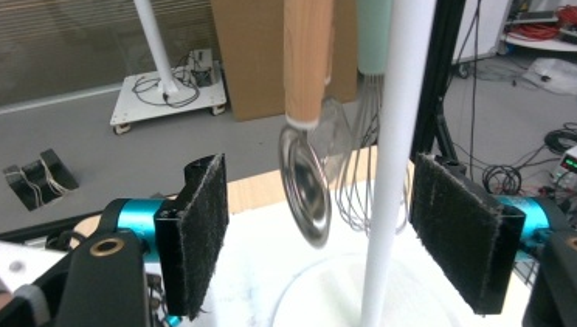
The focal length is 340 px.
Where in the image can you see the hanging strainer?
[303, 183]

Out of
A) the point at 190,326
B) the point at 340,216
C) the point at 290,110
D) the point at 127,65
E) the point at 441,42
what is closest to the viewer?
the point at 290,110

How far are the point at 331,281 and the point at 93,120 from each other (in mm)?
2091

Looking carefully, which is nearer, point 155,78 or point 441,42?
point 441,42

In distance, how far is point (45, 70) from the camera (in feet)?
7.276

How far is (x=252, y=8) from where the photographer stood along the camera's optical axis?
5.185ft

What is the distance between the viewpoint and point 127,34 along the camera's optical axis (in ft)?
7.318

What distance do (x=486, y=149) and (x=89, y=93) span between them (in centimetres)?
249.2

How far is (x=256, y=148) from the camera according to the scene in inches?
66.86

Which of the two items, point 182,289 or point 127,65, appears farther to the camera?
point 127,65

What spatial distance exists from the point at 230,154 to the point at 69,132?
105.7 cm

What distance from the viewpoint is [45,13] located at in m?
2.039

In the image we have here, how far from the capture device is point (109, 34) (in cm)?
219.9

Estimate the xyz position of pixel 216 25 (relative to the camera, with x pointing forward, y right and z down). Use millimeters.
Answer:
(1592, -341, -654)

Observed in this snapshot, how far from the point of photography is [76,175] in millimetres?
1640

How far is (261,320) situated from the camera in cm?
39.4

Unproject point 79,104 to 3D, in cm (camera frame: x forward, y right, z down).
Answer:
(223.2, -139.5, -39.4)

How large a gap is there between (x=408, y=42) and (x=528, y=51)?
9.232ft
